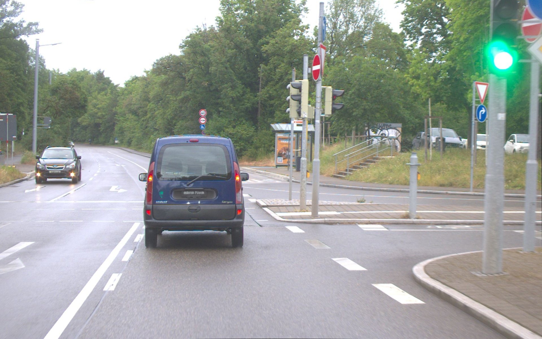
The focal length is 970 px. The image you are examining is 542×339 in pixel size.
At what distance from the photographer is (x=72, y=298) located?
1018 cm

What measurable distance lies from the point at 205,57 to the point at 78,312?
2774 inches

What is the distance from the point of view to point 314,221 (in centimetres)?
2099

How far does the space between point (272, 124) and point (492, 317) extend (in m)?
68.9

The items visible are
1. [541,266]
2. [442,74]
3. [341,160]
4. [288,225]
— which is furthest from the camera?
[341,160]

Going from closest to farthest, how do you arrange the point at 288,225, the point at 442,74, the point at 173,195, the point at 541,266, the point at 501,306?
the point at 501,306 → the point at 541,266 → the point at 173,195 → the point at 288,225 → the point at 442,74

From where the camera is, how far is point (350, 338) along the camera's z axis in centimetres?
798

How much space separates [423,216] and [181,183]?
804 centimetres

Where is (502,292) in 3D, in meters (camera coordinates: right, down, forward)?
(2.36, 1.28, 9.81)

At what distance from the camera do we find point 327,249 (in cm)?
1541

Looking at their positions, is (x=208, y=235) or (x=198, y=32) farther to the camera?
(x=198, y=32)

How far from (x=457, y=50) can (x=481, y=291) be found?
40532 millimetres

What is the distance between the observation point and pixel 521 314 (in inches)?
334

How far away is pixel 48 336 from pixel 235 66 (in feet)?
223

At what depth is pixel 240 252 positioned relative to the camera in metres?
15.1

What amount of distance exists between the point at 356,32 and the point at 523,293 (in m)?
68.8

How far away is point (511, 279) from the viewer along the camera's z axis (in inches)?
426

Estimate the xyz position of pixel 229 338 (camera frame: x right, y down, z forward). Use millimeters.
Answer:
(-324, 1414, 7978)

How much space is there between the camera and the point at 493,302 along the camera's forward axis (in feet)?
30.5

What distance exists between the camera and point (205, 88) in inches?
3135

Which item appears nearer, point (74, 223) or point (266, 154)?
point (74, 223)

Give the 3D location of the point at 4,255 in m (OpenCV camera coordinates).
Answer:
(-3.89, 1.30, 14.21)

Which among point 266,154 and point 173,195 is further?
point 266,154
